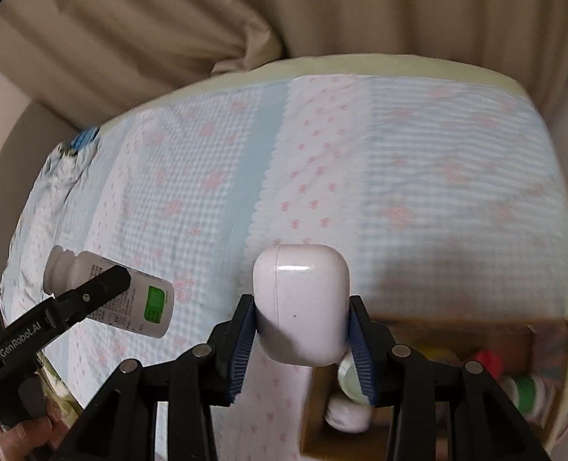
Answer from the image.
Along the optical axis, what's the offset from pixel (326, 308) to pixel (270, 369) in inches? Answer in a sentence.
It's 8 inches farther away.
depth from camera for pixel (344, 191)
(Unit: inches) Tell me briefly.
Estimated at 14 inches.
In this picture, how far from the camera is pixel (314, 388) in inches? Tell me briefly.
Roughly 8 inches.
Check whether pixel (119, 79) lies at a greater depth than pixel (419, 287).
yes
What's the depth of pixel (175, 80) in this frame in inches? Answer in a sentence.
The camera is 28 inches from pixel (175, 80).
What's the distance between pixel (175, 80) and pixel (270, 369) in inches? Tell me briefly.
Roughly 36 inches.
